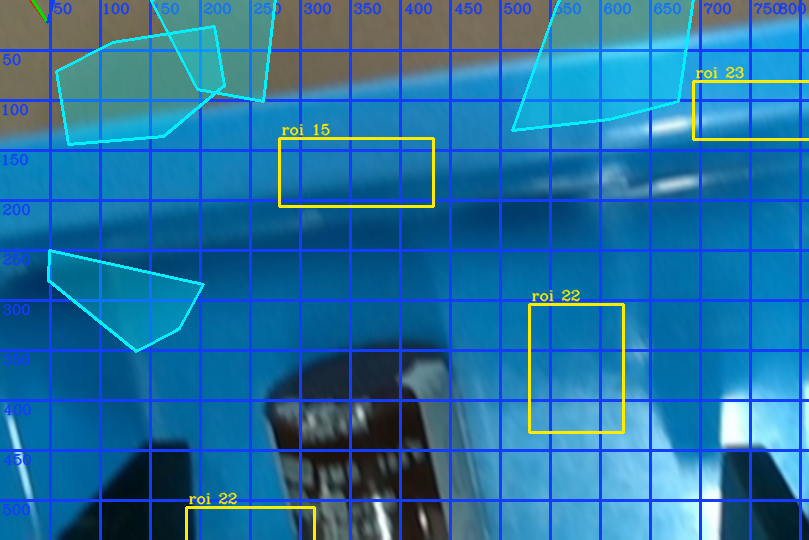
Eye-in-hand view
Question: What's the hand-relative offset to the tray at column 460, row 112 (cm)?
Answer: 0.3 cm right, 7.2 cm up and 3.8 cm back

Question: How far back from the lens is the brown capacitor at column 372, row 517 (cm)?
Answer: 13.0 cm

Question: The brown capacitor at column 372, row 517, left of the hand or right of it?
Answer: left

